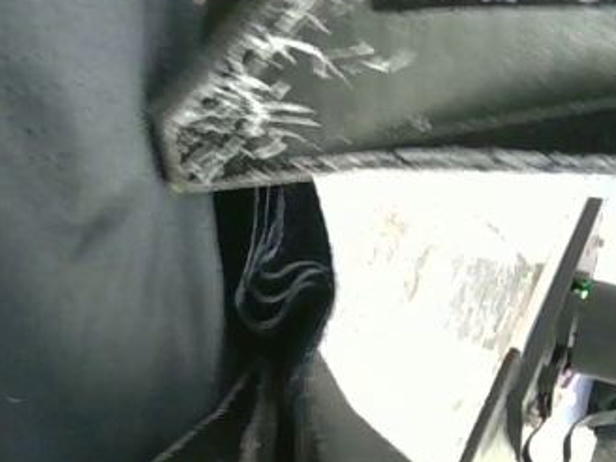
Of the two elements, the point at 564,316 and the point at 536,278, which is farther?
the point at 564,316

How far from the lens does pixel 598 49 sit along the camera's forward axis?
0.319 ft

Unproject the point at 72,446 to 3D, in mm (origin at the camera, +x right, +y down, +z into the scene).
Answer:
(-33, 30, 101)

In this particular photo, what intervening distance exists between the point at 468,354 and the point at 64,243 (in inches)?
9.96

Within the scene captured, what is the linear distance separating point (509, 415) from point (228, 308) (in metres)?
0.324

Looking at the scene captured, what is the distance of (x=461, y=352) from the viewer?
0.305m

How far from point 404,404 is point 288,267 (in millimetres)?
138

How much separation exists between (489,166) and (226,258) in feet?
0.158

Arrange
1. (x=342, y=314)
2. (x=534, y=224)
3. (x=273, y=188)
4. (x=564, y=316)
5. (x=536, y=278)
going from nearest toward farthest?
(x=273, y=188) → (x=342, y=314) → (x=534, y=224) → (x=536, y=278) → (x=564, y=316)

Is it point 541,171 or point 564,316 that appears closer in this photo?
point 541,171

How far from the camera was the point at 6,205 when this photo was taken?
0.085m

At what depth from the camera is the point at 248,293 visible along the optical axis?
13.1 centimetres

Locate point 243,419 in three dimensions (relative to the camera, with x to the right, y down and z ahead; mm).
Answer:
(-9, 28, 106)

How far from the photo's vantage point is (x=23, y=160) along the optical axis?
0.086m

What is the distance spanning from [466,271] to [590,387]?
0.256 metres

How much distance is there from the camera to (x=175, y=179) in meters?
0.105

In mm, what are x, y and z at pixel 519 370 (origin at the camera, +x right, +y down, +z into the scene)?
(119, 80, 415)

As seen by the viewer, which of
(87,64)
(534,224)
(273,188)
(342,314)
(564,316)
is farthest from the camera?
(564,316)

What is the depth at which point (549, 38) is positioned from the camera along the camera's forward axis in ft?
0.314

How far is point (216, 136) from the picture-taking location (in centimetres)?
10.1

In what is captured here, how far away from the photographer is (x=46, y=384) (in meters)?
0.096

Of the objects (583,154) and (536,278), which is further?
(536,278)

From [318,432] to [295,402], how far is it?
0.019 meters
